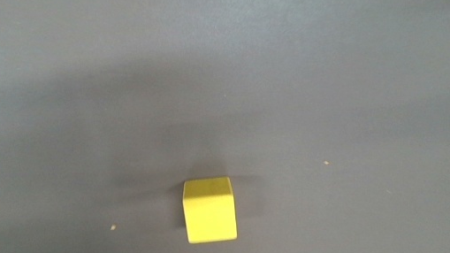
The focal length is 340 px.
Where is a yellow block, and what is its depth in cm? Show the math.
Pixel: (208, 196)
Edges: (206, 179), (212, 241)
Size in the image = sqrt((212 - 206)^2 + (241 - 179)^2) = 62 px
Actual size: about 6.5 cm
Depth = focal length * actual size / size in the image = 340 * 6.5 / 62 = 35.6 cm
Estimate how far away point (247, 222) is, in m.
0.394
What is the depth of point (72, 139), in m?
0.361
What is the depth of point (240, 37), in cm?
32.8
